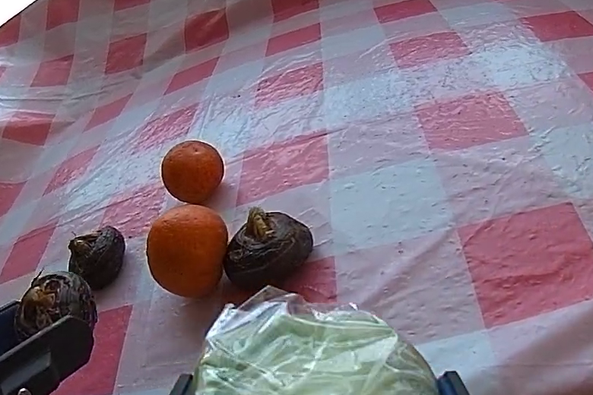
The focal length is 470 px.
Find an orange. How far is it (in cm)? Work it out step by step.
Pixel: (189, 238)
Endpoints: (176, 294), (194, 205)
Span in the image = √((194 - 176)² + (294 - 205)²) = 91 px
Actual span ≈ 4.2 cm
Depth = focal length × actual span / span in the image = 470 × 4.2 / 91 = 21.7 cm
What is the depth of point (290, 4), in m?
0.51
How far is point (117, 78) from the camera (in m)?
0.52
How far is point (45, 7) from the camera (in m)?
0.53
